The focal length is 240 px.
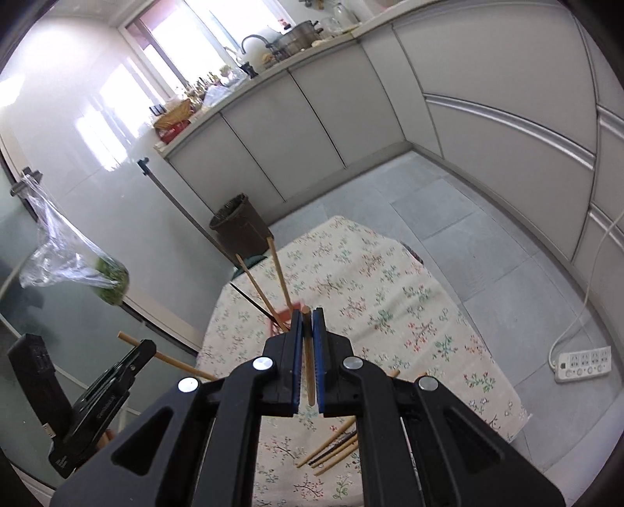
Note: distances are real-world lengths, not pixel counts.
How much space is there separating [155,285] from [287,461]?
2.369 feet

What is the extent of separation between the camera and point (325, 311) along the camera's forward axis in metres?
0.50

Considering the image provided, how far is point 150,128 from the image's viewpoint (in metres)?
1.05

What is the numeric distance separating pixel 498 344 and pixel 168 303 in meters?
1.06

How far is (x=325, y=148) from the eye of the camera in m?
1.21

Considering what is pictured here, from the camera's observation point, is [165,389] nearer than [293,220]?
Yes

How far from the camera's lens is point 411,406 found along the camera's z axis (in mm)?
62

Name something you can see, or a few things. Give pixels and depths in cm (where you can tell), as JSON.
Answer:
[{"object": "dark waste bin", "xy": [238, 226], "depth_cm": 115.3}, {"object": "pink lattice holder", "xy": [286, 313]}, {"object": "white power strip", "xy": [583, 364]}, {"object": "floral tablecloth", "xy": [390, 293], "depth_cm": 43.8}]

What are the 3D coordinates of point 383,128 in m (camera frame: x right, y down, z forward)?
(0.423, -0.722, 1.159)

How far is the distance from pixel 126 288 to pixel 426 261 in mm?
864

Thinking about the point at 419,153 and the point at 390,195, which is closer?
the point at 390,195

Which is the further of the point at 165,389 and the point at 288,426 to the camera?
the point at 165,389

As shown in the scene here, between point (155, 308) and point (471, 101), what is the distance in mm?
1121

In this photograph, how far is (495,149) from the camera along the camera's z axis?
0.51 metres

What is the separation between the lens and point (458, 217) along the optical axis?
0.78 meters

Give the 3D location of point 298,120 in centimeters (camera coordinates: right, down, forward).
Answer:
(-5.0, -70.7, 109.1)

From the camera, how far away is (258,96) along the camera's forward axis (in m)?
0.98

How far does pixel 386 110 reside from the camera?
108.8 cm
